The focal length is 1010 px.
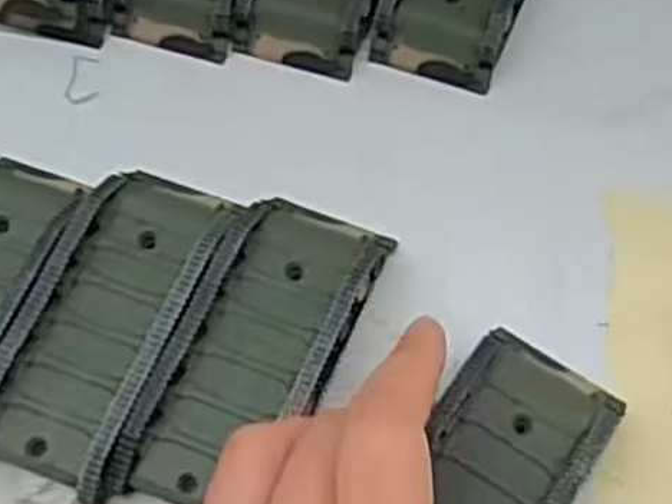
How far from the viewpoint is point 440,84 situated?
0.34 meters

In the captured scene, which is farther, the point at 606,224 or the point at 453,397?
the point at 606,224

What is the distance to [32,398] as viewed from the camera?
0.30m

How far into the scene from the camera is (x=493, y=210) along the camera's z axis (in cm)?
31.7

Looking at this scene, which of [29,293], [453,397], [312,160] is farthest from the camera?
[312,160]

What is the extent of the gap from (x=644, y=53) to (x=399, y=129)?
0.289 ft

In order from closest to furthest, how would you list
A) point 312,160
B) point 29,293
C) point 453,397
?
1. point 453,397
2. point 29,293
3. point 312,160

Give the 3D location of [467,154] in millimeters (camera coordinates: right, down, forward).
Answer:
(43, -32, 327)

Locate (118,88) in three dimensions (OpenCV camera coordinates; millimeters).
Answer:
(-73, -56, 351)

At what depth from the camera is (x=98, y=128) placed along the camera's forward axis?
34.5cm

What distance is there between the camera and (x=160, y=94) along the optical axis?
34.9 cm

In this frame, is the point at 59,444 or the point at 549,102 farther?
the point at 549,102

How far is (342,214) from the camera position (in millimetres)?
323

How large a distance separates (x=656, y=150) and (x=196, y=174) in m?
0.15

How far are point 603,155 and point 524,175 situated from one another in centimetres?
2.7

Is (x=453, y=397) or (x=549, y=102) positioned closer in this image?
(x=453, y=397)

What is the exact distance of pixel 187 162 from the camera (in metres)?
0.34

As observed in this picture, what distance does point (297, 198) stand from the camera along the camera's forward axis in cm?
32.7

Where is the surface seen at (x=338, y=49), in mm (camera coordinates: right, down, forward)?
(1, -69, 342)

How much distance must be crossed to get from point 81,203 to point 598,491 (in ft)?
0.57

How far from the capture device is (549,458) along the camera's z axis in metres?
0.27

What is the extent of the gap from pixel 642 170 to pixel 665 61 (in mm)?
45

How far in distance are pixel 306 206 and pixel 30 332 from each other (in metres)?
0.09
